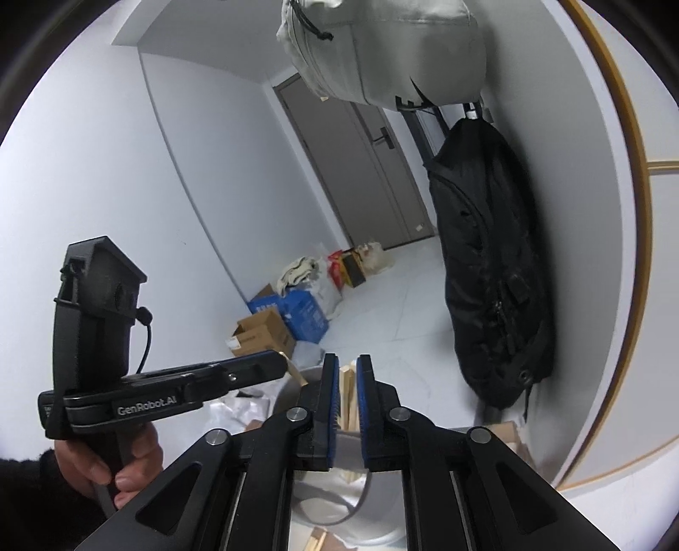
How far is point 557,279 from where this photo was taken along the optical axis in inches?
9.78

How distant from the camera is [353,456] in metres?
0.174

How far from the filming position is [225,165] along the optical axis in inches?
53.86

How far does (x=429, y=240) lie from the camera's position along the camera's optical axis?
2.147 meters

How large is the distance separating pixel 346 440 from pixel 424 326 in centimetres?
104.1

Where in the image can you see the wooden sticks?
(349, 396)

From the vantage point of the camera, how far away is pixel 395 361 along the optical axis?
102.6 centimetres

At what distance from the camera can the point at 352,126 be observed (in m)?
1.921

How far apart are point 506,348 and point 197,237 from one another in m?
1.319

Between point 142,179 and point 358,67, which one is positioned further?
point 142,179

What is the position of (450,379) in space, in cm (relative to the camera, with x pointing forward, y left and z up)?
(81.6, -35.5, -30.4)

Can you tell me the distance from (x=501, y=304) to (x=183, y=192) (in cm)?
140.6

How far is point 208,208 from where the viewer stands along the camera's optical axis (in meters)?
1.222

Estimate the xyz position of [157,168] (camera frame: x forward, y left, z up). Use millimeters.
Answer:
(938, 948, 615)

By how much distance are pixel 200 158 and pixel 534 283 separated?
162.6cm

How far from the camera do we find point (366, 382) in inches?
3.97

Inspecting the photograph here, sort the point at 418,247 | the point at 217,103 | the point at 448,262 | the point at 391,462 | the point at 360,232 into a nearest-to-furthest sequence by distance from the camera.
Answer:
the point at 391,462 → the point at 448,262 → the point at 217,103 → the point at 418,247 → the point at 360,232

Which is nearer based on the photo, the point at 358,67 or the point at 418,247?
the point at 358,67
